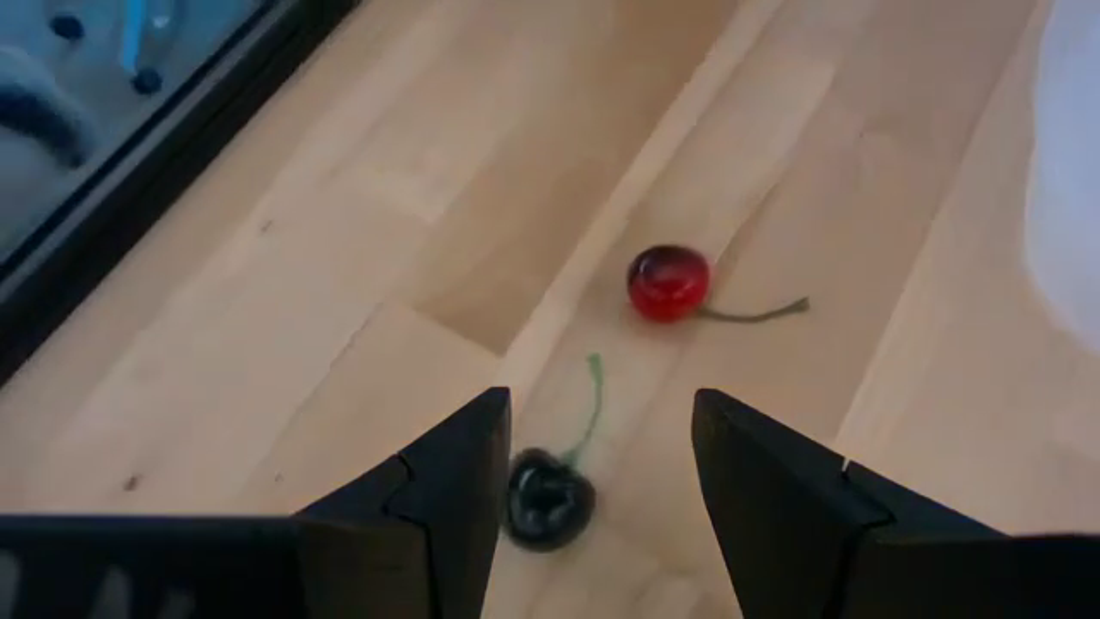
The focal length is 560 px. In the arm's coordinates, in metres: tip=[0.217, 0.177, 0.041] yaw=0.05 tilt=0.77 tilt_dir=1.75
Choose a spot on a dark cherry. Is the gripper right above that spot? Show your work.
Dark cherry: pixel (550, 501)
Where the gripper would land: (612, 445)
Error right in the picture ≈ -0.015 m
Error up in the picture ≈ -0.013 m
Picture right, in the arm's axes = (cos(yaw), sin(yaw)) = (cos(0.05), sin(0.05)) = (0.999, 0.050)
Picture up, in the arm's axes = (-sin(yaw), cos(yaw)) = (-0.050, 0.999)
Move = error right × picture right + error up × picture up = -0.015 × (0.999, 0.050) + (-0.013) × (-0.050, 0.999) = (-0.014, -0.014) m
New position = tip + move = (0.217, 0.177) + (-0.014, -0.014) = (0.203, 0.163) m
Length of the move = √((-0.014)² + (-0.014)²) = 0.01980 m
Lined up (within 0.02 m)? 0.01980 < 0.02, so yes
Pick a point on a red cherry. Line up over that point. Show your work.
Red cherry: pixel (669, 279)
Where the gripper would land: (612, 445)
Error right in the picture ≈ 0.018 m
Error up in the picture ≈ 0.044 m
Picture right, in the arm's axes = (cos(yaw), sin(yaw)) = (cos(0.05), sin(0.05)) = (0.999, 0.050)
Picture up, in the arm's axes = (-sin(yaw), cos(yaw)) = (-0.050, 0.999)
Move = error right × picture right + error up × picture up = 0.018 × (0.999, 0.050) + 0.044 × (-0.050, 0.999) = (0.016, 0.045) m
New position = tip + move = (0.217, 0.177) + (0.016, 0.045) = (0.233, 0.222) m
Length of the move = √(0.016² + 0.045²) = 0.048 m
Lined up already (within 0.02 m)? 0.048 ≥ 0.02, so no
